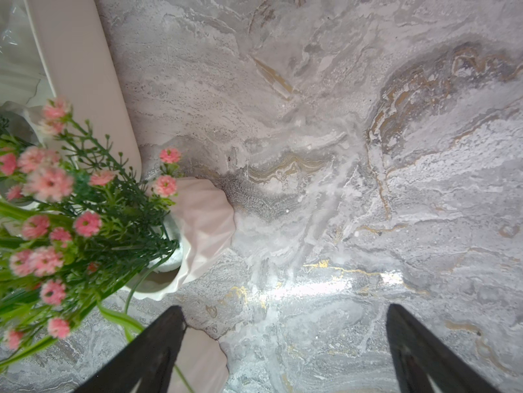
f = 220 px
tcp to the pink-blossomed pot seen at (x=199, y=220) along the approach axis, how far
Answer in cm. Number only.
8.7
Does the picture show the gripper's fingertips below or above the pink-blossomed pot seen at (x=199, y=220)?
below
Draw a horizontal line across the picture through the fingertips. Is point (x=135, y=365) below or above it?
below
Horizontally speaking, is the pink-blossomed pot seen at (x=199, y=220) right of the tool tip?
no
